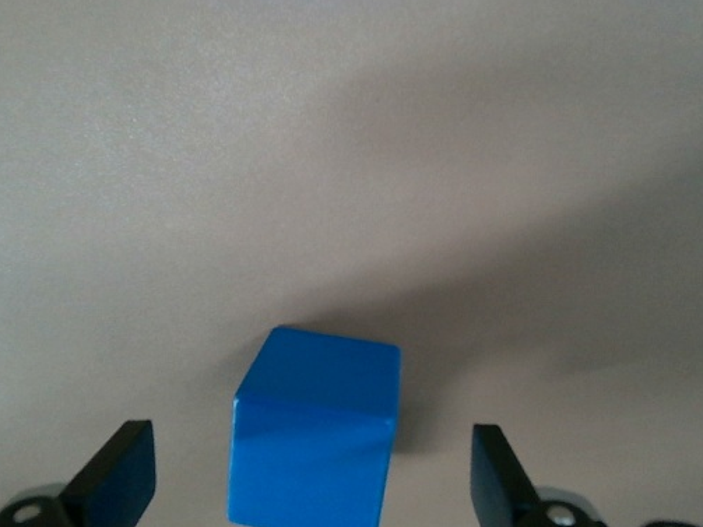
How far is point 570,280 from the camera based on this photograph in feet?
0.617

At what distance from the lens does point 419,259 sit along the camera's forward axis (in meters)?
0.191

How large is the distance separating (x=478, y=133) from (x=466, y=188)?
18 mm

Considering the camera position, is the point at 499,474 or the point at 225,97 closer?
the point at 499,474

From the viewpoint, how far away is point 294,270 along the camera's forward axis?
7.77 inches

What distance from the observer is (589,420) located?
20.5 cm

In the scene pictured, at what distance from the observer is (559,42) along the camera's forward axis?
0.537 feet

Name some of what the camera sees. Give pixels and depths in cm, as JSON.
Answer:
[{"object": "blue block", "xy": [315, 434], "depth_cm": 16.2}]

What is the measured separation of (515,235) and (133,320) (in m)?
0.147

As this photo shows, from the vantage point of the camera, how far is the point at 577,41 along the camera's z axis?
6.42 inches

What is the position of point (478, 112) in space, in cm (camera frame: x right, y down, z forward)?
(4.1, -4.9, 17.3)

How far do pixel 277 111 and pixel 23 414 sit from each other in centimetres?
17.1

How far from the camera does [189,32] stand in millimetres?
174

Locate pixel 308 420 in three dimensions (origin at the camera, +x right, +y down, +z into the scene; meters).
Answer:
(-0.013, 0.046, 0.160)

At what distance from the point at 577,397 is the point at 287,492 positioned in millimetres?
111

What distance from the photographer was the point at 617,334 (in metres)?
0.193

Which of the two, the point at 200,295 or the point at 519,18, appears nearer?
the point at 519,18

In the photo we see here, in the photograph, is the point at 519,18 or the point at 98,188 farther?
the point at 98,188
